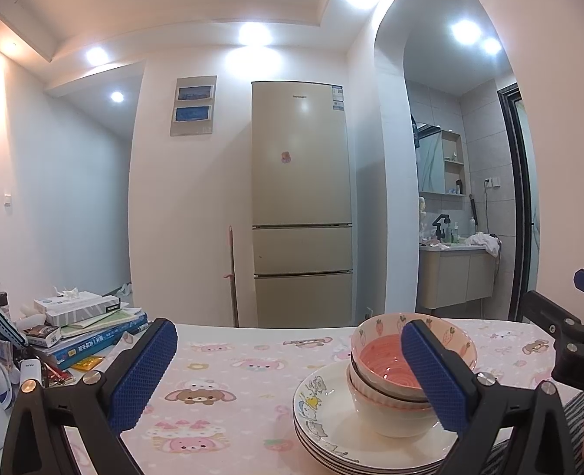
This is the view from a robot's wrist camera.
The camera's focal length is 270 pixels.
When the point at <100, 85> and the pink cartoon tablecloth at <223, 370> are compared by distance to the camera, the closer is the pink cartoon tablecloth at <223, 370>.
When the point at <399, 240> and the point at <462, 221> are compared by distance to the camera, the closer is the point at <399, 240>.
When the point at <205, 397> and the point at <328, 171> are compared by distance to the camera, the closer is the point at <205, 397>.
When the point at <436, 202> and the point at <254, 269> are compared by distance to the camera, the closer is the point at <254, 269>.
